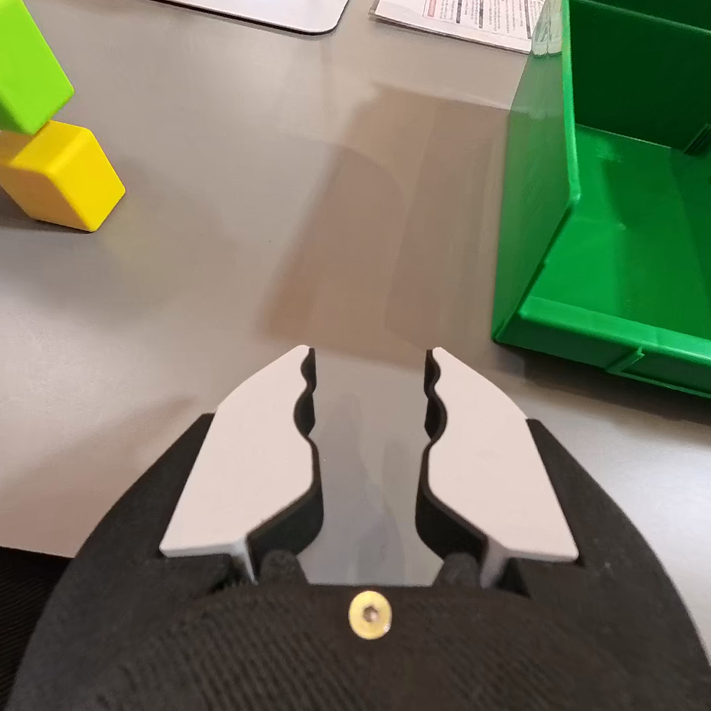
Query: Find the real distance, not the image one, between the spot at (453,447) and the spot at (116,289). I need it in cm. A rough figure will do. Spell it out.
Result: Twenty-two centimetres
Query: Quick one: the spot at (15,576) nearer the lens than the spot at (116,289)? Return a boolean.
Result: True
Query: Now determine: the spot at (453,447) or the spot at (310,267), which is farther from the camera?
Result: The spot at (310,267)
